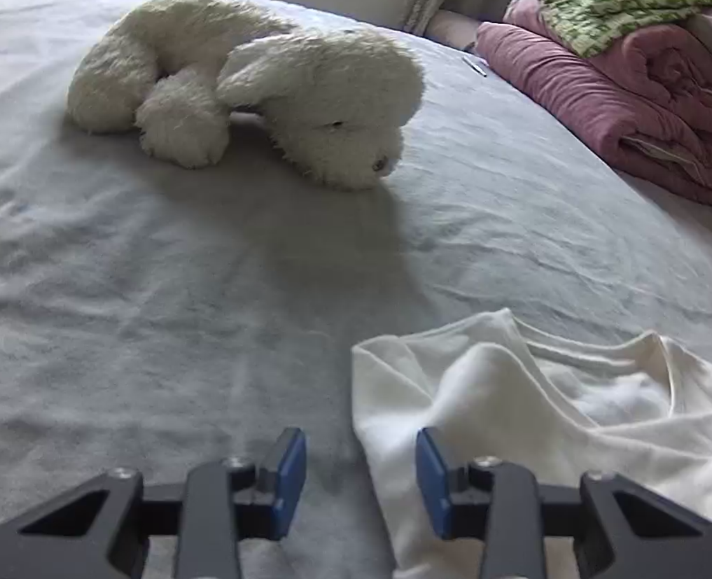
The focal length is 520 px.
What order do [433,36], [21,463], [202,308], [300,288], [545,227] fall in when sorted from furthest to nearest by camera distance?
[433,36] > [545,227] > [300,288] > [202,308] > [21,463]

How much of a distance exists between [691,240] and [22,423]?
82.3cm

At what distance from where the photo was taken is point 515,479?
0.303ft

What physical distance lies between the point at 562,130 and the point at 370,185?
0.661 metres

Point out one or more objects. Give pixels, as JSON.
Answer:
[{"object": "shirt", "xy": [542, 426]}]

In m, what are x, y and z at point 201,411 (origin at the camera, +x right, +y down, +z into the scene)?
(-0.059, 0.046, 0.190)

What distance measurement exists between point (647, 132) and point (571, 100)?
158 millimetres

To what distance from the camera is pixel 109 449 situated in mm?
162

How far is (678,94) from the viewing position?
0.809m

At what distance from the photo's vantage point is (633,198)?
0.714 m

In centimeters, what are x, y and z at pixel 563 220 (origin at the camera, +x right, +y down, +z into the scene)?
(21.6, -7.4, 51.5)

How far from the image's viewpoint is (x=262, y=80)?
12.50 inches

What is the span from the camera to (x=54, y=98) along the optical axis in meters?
0.351

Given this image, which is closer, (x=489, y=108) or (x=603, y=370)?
(x=603, y=370)

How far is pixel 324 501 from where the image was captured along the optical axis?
177 mm

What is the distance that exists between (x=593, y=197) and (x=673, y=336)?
27.9 centimetres

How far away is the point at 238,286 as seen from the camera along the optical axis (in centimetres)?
25.4
